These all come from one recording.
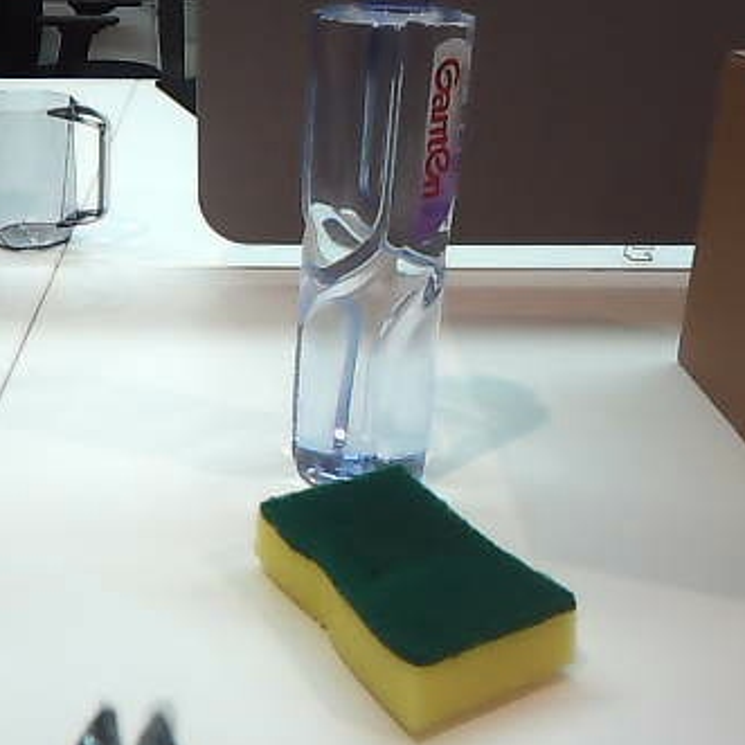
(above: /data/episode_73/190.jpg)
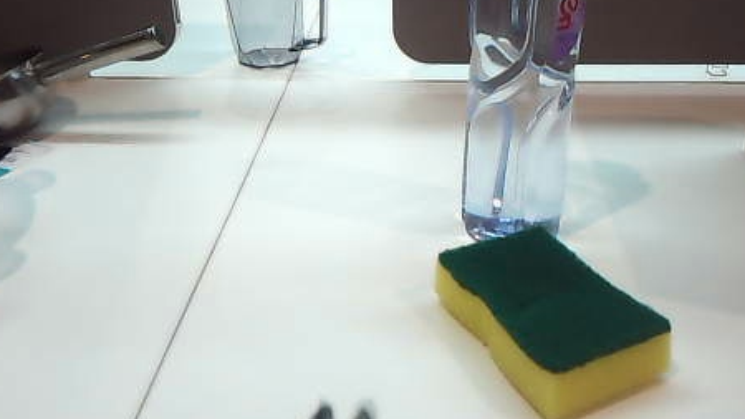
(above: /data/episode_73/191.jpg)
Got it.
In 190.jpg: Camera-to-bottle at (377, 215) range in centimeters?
40.4 cm.
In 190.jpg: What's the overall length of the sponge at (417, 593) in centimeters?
10.2 cm.
